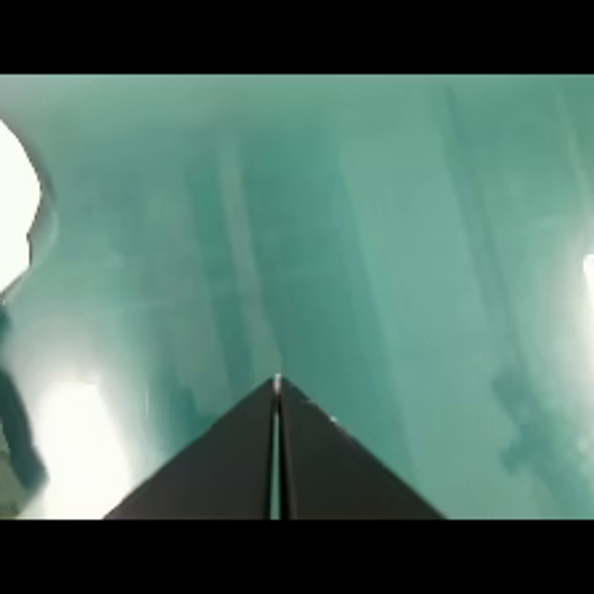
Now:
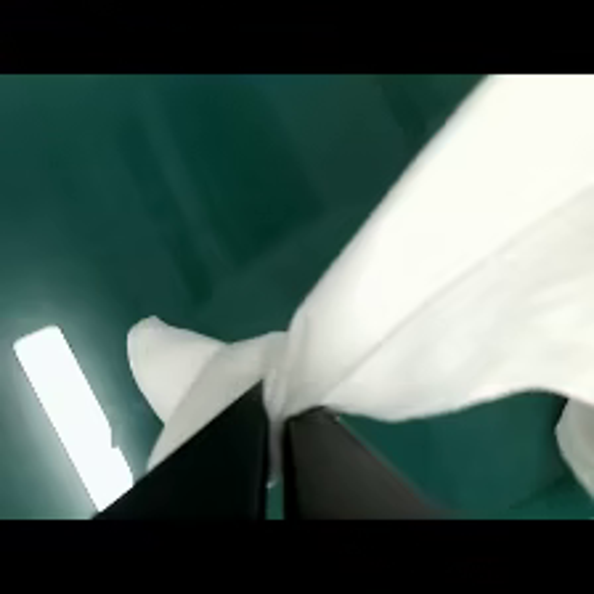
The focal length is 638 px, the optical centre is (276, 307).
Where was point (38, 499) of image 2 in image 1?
out of view
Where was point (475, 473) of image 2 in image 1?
out of view
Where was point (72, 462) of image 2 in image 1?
out of view
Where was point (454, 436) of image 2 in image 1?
out of view
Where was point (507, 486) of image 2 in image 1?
out of view
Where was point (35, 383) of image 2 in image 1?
out of view
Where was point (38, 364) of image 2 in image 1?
out of view
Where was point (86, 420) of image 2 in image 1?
out of view
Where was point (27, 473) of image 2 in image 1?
out of view
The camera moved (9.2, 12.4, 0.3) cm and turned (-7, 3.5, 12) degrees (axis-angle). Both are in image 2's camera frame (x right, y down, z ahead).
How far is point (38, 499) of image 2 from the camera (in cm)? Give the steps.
Same point in image 1: out of view, so can't triangulate
Depth ≈ 45.1 cm
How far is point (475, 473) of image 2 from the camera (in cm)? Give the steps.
Same point in image 1: out of view, so can't triangulate
Depth ≈ 52.4 cm
